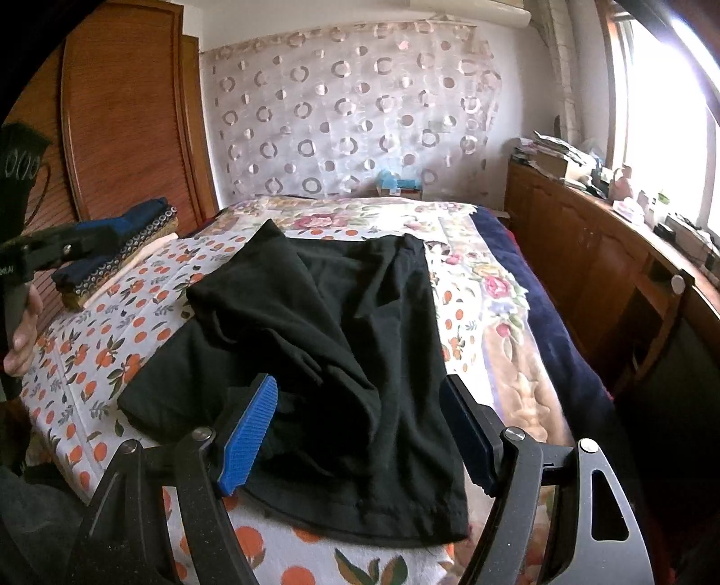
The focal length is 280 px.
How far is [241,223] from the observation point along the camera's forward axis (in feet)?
4.008

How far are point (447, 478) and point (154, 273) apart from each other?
0.546m

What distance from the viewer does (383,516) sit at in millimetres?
125

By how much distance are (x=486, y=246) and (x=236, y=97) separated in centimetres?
207.1

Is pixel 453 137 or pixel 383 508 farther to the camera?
pixel 453 137

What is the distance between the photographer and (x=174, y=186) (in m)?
1.041

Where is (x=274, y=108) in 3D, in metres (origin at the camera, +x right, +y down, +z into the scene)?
(-0.642, -1.476, 1.616)

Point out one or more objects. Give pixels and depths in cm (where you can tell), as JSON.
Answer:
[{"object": "bed", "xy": [90, 360]}, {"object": "floral blanket", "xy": [491, 288], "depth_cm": 75.1}]

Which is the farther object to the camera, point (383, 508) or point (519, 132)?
point (519, 132)

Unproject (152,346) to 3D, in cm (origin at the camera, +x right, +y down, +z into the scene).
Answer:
(-25.9, 4.9, 27.2)

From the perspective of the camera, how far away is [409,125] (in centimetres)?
166.7

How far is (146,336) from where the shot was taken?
0.287 metres

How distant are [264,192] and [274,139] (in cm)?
45.9

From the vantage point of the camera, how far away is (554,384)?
46.4 centimetres

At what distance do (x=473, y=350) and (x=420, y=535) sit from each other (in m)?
0.433

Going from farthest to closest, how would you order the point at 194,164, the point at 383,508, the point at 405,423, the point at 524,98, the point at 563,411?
the point at 524,98
the point at 194,164
the point at 563,411
the point at 405,423
the point at 383,508

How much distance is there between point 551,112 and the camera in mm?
1353

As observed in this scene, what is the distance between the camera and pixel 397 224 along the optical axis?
1189 millimetres
